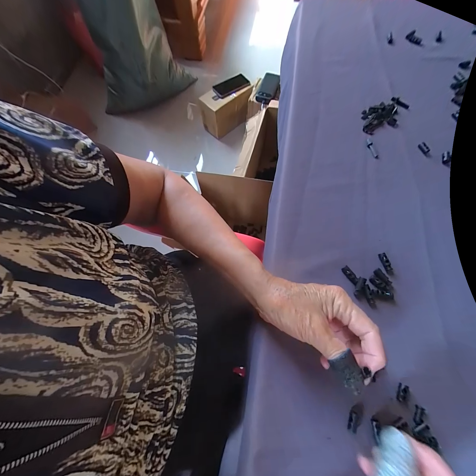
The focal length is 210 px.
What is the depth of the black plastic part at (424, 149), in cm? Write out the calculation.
Edge pixels: (418, 143), (428, 156)
Physical size ≈ 2.7 cm
Apparent size = √((428 − 418)² + (156 − 143)²) = 16 px
Distance = focal length × physical size / apparent size = 210 × 2.7 / 16 = 35.4 cm
